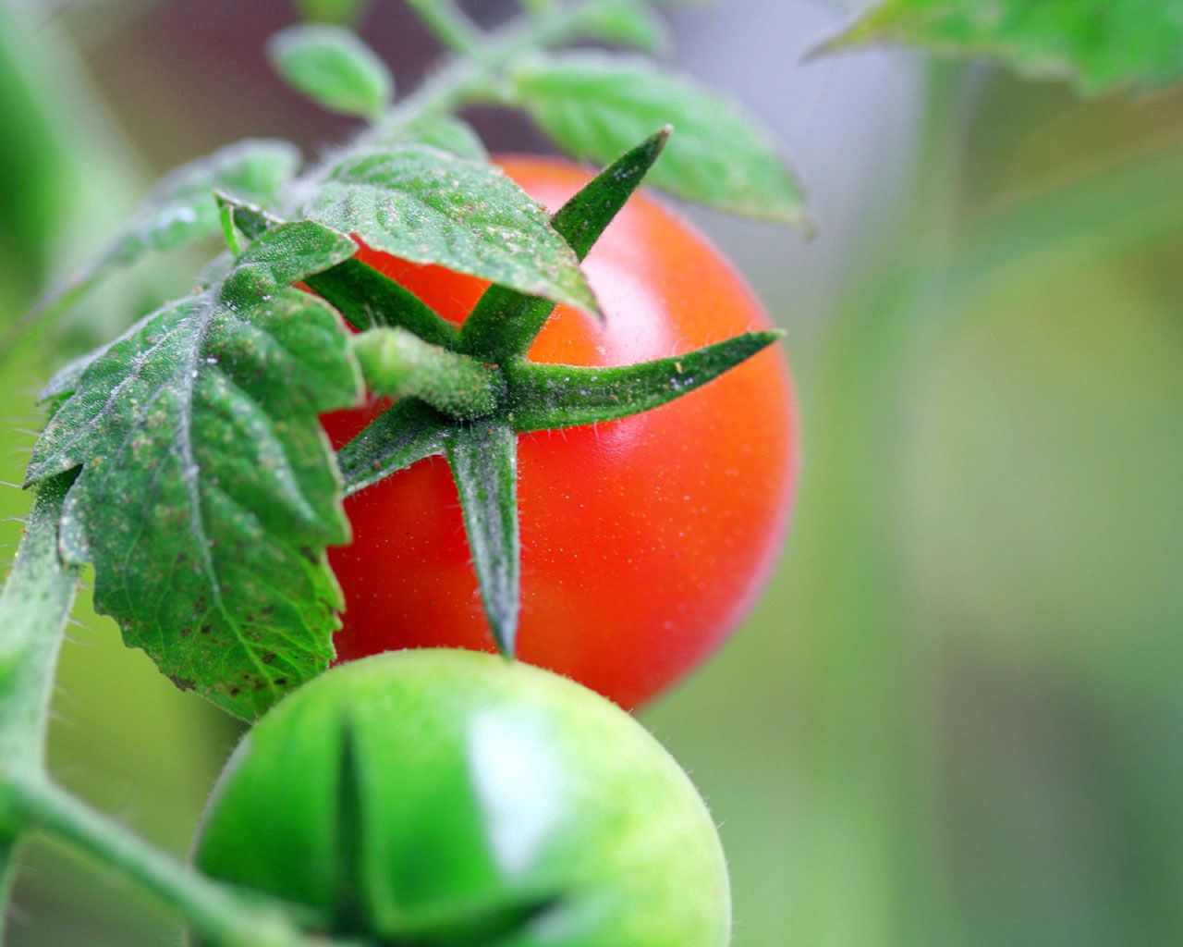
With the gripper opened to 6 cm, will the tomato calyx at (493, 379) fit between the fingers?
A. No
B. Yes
B

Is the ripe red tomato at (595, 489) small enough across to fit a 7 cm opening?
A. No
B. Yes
B

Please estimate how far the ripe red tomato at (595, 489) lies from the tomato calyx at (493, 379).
1.0 cm

